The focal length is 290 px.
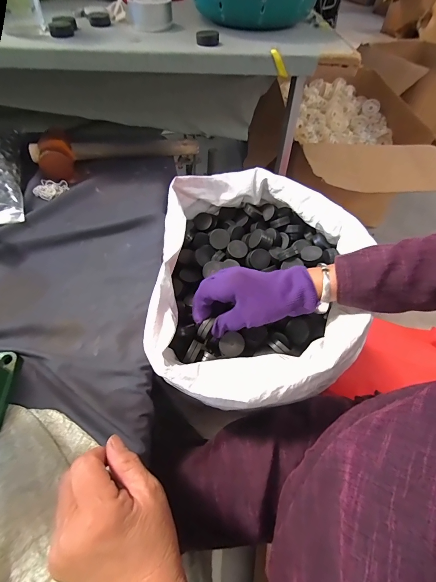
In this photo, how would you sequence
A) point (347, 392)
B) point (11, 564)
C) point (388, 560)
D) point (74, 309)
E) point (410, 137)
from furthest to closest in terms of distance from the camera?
1. point (410, 137)
2. point (347, 392)
3. point (74, 309)
4. point (11, 564)
5. point (388, 560)

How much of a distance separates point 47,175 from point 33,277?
22.4 cm

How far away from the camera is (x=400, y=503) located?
0.616 feet

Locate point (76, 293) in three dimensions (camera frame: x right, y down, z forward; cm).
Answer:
(-18.7, 0.3, 38.9)

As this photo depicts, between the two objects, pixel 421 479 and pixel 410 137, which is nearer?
pixel 421 479

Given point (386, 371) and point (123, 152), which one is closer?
point (123, 152)

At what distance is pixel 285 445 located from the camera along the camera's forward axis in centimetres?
38.1

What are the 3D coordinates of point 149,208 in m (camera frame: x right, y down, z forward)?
(-0.113, -0.136, 0.487)

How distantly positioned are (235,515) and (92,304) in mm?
301

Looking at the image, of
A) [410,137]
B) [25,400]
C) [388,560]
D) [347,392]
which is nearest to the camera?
[388,560]

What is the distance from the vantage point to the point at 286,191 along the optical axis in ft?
1.554

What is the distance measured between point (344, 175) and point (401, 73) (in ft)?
3.412

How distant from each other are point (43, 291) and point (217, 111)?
20.50 inches

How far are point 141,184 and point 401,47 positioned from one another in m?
1.676

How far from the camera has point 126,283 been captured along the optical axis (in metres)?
0.406

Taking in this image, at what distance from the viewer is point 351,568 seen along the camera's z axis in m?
0.185

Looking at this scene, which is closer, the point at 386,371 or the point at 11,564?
the point at 11,564

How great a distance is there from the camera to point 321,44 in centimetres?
45.6

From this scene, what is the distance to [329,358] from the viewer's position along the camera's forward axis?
1.033 ft

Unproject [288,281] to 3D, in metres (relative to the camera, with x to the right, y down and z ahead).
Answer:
(0.080, -0.010, 0.335)

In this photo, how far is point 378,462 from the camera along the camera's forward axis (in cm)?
20.6

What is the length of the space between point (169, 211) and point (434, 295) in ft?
1.157

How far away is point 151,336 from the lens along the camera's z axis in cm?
33.6
